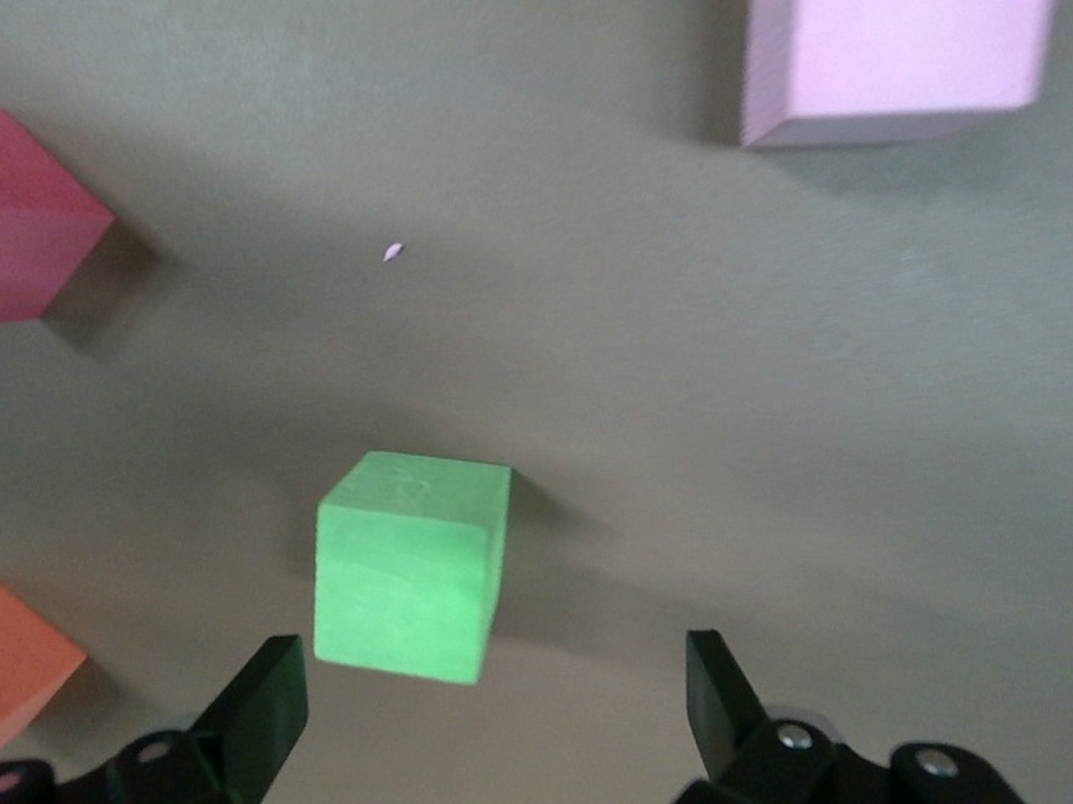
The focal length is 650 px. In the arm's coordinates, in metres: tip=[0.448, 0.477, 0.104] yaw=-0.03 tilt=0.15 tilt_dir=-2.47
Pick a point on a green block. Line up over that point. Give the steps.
Green block: pixel (411, 528)
Going straight down, the gripper lands at: (542, 493)
Error right in the picture ≈ -0.034 m
Error up in the picture ≈ 0.013 m (measured in the arm's xy plane; from this camera angle, the point appears below the landing spot)
Picture right, in the arm's axes = (cos(yaw), sin(yaw)) = (cos(-0.03), sin(-0.03)) = (1.000, -0.030)
Picture up, in the arm's axes = (-sin(yaw), cos(yaw)) = (0.030, 1.000)
Move = error right * picture right + error up * picture up = -0.034 * (1.000, -0.030) + 0.013 * (0.030, 1.000) = (-0.034, 0.014) m
Target = tip + move = (0.448, 0.477) + (-0.034, 0.014) = (0.414, 0.491) m
Length of the move = sqrt((-0.034)^2 + 0.014^2) = 0.037 m
Lined up to begin with (within 0.02 m)? 0.037 >= 0.02, so no
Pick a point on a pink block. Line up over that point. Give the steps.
Pink block: pixel (840, 71)
Going straight down, the gripper lands at: (542, 493)
Error right in the picture ≈ 0.088 m
Error up in the picture ≈ 0.143 m
Picture right, in the arm's axes = (cos(yaw), sin(yaw)) = (cos(-0.03), sin(-0.03)) = (1.000, -0.030)
Picture up, in the arm's axes = (-sin(yaw), cos(yaw)) = (0.030, 1.000)
Move = error right * picture right + error up * picture up = 0.088 * (1.000, -0.030) + 0.143 * (0.030, 1.000) = (0.092, 0.140) m
Target = tip + move = (0.448, 0.477) + (0.092, 0.140) = (0.540, 0.617) m
Length of the move = sqrt(0.092^2 + 0.140^2) = 0.168 m
Lined up to begin with (within 0.02 m)? 0.168 >= 0.02, so no
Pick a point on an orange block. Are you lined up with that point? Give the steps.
Orange block: pixel (39, 657)
Going straight down, the gripper lands at: (542, 493)
Error right in the picture ≈ -0.228 m
Error up in the picture ≈ -0.078 m
Picture right, in the arm's axes = (cos(yaw), sin(yaw)) = (cos(-0.03), sin(-0.03)) = (1.000, -0.030)
Picture up, in the arm's axes = (-sin(yaw), cos(yaw)) = (0.030, 1.000)
Move = error right * picture right + error up * picture up = -0.228 * (1.000, -0.030) + (-0.078) * (0.030, 1.000) = (-0.230, -0.071) m
Target = tip + move = (0.448, 0.477) + (-0.230, -0.071) = (0.218, 0.406) m
Length of the move = sqrt((-0.230)^2 + (-0.071)^2) = 0.241 m
Lined up (within 0.02 m)? 0.241 >= 0.02, so no
